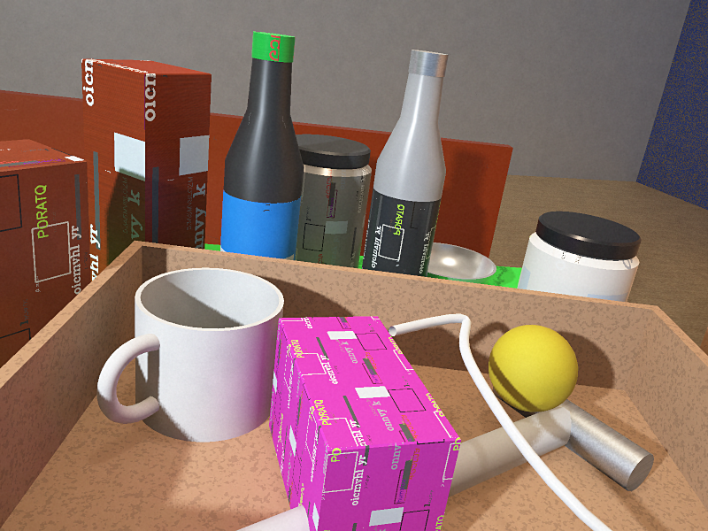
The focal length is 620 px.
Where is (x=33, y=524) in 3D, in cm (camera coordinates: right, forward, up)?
(-15.6, 30.2, -12.6)

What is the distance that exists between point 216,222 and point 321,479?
68.5 cm

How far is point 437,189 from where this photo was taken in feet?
1.71

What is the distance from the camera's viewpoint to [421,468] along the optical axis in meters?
0.28

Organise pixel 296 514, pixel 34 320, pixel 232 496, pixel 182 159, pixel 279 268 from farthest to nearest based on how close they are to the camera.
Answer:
pixel 182 159 > pixel 279 268 > pixel 34 320 > pixel 232 496 > pixel 296 514

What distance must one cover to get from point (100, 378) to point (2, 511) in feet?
0.24

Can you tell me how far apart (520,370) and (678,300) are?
234.5 centimetres

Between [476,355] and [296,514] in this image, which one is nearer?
[296,514]

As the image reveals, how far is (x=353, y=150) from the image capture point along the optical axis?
56.4cm

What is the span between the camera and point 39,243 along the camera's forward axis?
36.4 centimetres

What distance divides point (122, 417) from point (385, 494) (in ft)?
0.52

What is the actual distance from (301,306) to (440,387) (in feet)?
0.40

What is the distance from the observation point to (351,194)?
0.56 meters

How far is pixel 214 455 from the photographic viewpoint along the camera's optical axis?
0.36m

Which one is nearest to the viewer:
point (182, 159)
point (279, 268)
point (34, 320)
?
point (34, 320)

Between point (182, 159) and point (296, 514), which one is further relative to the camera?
point (182, 159)

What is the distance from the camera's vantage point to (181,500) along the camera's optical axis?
1.077 ft

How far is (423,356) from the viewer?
48.7 cm

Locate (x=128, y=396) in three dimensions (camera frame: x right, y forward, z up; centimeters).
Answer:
(-14.7, 40.5, -8.6)

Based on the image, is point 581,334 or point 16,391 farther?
point 581,334

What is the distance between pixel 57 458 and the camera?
0.34m

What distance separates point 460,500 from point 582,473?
0.09 metres

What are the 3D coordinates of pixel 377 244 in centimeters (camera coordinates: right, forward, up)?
(2.0, 53.8, 1.8)
